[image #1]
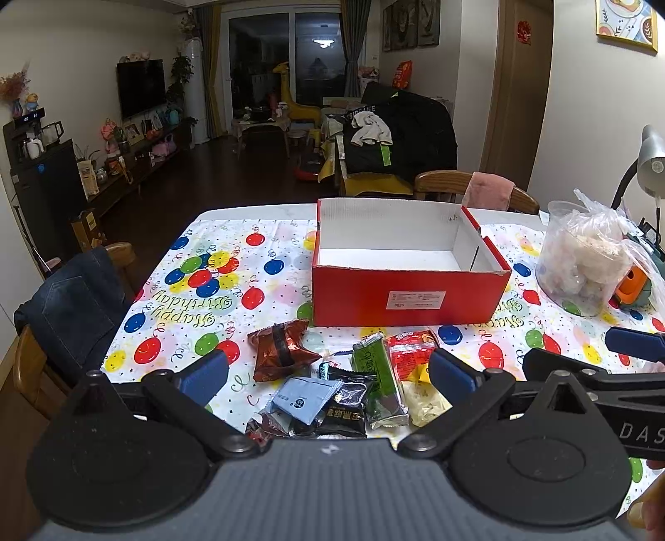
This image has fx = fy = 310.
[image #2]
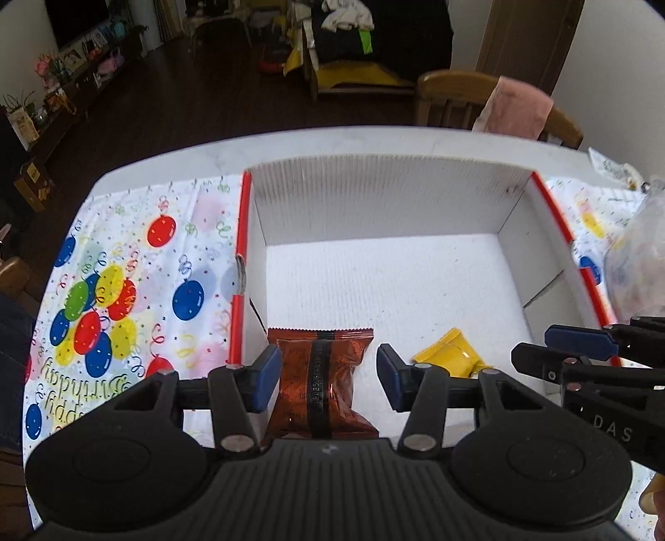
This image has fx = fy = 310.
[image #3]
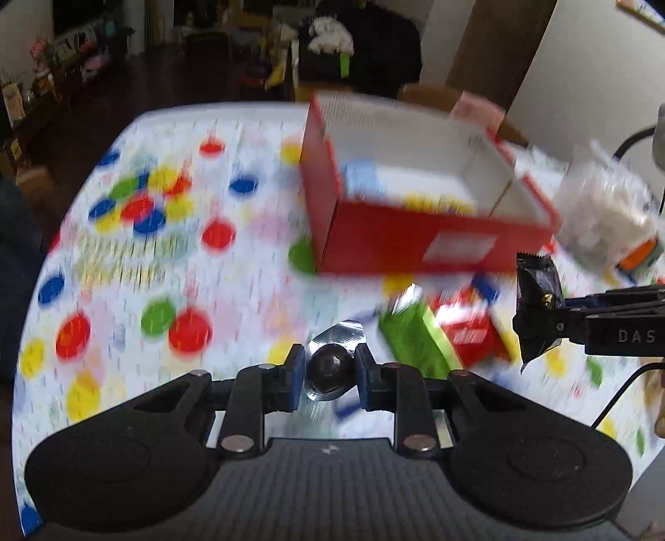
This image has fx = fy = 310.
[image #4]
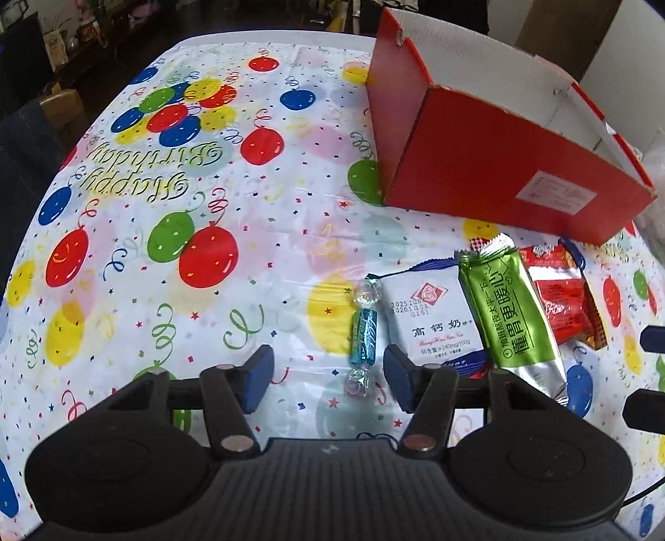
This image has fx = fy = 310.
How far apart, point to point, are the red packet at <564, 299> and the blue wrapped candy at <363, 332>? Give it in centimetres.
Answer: It's about 15.5 centimeters.
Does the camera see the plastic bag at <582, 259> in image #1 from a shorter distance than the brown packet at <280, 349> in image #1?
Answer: no
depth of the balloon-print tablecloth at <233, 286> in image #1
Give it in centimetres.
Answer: Around 52.6 centimeters.
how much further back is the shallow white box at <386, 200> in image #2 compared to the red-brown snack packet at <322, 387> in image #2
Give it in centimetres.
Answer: Around 8.2 centimeters deeper.
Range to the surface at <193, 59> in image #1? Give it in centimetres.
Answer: Depth: 349.1 centimeters.
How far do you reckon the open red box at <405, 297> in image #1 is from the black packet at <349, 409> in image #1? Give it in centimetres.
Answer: Looks like 17.2 centimeters.
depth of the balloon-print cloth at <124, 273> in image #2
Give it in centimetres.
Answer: The camera is 31.4 centimeters from the balloon-print cloth at <124, 273> in image #2.
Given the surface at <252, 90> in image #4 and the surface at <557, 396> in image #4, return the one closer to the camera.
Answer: The surface at <557, 396> in image #4 is the nearer one.
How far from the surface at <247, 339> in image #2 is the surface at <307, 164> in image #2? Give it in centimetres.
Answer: Somewhere around 15.0 centimeters.
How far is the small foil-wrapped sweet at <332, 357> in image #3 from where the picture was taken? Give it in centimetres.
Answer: The small foil-wrapped sweet at <332, 357> in image #3 sits about 15.2 centimeters away.
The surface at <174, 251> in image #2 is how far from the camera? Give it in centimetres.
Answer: 33.0 centimeters or so.
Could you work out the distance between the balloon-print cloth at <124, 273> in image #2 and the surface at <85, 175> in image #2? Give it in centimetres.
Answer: Straight line: 194.4 centimeters.
